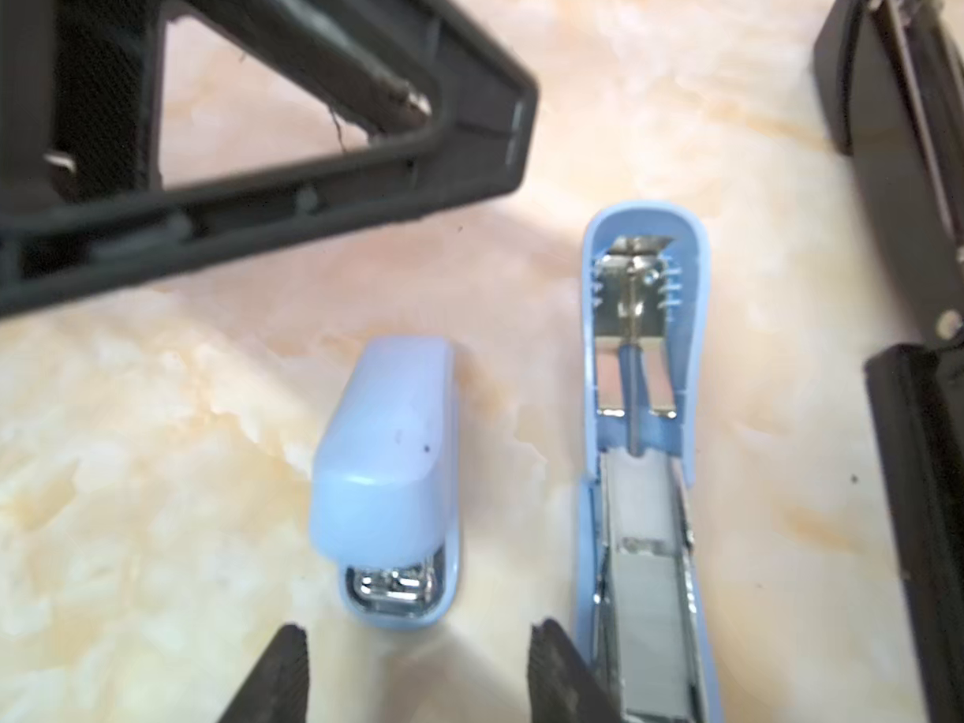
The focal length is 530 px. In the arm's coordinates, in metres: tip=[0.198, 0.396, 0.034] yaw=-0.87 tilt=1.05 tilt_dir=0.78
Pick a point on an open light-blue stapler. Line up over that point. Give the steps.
Open light-blue stapler: at (640, 381)
Spot straight below the gripper: (426, 664)
Gap right in the image ≈ 0.053 m
Gap up in the image ≈ 0.051 m
Image right, in the arm's axes = (cos(yaw), sin(yaw)) = (cos(-0.87), sin(-0.87)) = (0.645, -0.764)
Image up, in the arm's axes = (-sin(yaw), cos(yaw)) = (0.764, 0.645)
Move = gap right × image right + gap up × image up = 0.053 × (0.645, -0.764) + 0.051 × (0.764, 0.645) = (0.073, -0.008) m
New position = tip + move = (0.198, 0.396) + (0.073, -0.008) = (0.271, 0.388) m
Distance to move = √(0.073² + (-0.008)²) = 0.073 m
Lined up to begin with (within 0.02 m)? 0.073 ≥ 0.02, so no
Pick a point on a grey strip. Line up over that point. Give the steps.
Grey strip: at (657, 612)
Spot straight below the gripper: (426, 664)
Gap right in the image ≈ 0.048 m
Gap up in the image ≈ 0.007 m
Image right, in the arm's axes = (cos(yaw), sin(yaw)) = (cos(-0.87), sin(-0.87)) = (0.645, -0.764)
Image up, in the arm's axes = (-sin(yaw), cos(yaw)) = (0.764, 0.645)
Move = gap right × image right + gap up × image up = 0.048 × (0.645, -0.764) + 0.007 × (0.764, 0.645) = (0.036, -0.032) m
New position = tip + move = (0.198, 0.396) + (0.036, -0.032) = (0.234, 0.364) m
Distance to move = √(0.036² + (-0.032)²) = 0.048 m
Lined up to begin with (within 0.02 m)? 0.048 ≥ 0.02, so no
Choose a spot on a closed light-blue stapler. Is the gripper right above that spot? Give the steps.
Closed light-blue stapler: at (391, 480)
Spot straight below the gripper: (426, 664)
Gap right in the image ≈ 0.000 m
Gap up in the image ≈ 0.022 m
Image right, in the arm's axes = (cos(yaw), sin(yaw)) = (cos(-0.87), sin(-0.87)) = (0.645, -0.764)
Image up, in the arm's axes = (-sin(yaw), cos(yaw)) = (0.764, 0.645)
Move = gap right × image right + gap up × image up = 0.000 × (0.645, -0.764) + 0.022 × (0.764, 0.645) = (0.017, 0.014) m
New position = tip + move = (0.198, 0.396) + (0.017, 0.014) = (0.215, 0.410) m
Distance to move = √(0.017² + 0.014²) = 0.022 m
Lined up (within 0.02 m)? 0.022 ≥ 0.02, so no
